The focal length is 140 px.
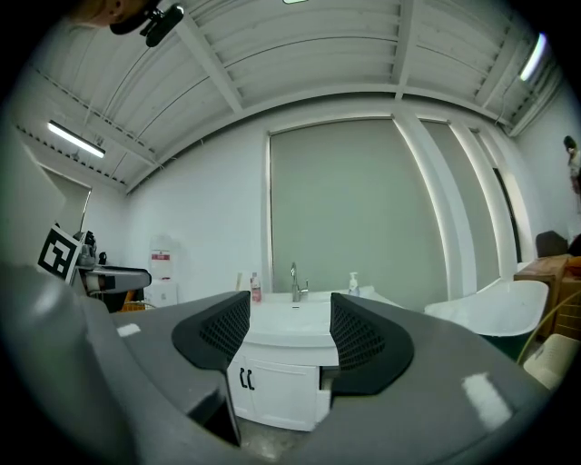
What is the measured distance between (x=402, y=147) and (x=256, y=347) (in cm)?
191.0

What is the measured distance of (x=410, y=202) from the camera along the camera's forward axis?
0.94 m

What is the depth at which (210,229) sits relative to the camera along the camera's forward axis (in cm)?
115.8

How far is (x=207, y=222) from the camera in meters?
1.19

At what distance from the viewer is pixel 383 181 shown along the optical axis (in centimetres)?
103.1

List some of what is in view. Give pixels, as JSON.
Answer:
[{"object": "vanity", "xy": [287, 400]}]

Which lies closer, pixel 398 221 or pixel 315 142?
pixel 398 221

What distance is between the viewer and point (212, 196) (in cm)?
124.0

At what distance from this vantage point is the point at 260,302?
2.752 feet

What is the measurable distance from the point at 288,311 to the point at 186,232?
50.49 inches

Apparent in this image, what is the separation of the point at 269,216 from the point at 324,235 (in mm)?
511

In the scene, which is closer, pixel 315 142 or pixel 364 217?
pixel 364 217

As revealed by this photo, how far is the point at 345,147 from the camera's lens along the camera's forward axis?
46.69 inches

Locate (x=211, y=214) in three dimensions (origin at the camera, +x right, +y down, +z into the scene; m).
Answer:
(-0.751, -0.120, 1.190)

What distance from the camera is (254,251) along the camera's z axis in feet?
3.29

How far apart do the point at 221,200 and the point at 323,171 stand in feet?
3.28

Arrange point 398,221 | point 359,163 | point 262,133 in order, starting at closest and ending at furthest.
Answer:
point 398,221 < point 359,163 < point 262,133

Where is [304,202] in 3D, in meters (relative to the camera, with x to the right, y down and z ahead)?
(0.119, -0.211, 1.163)
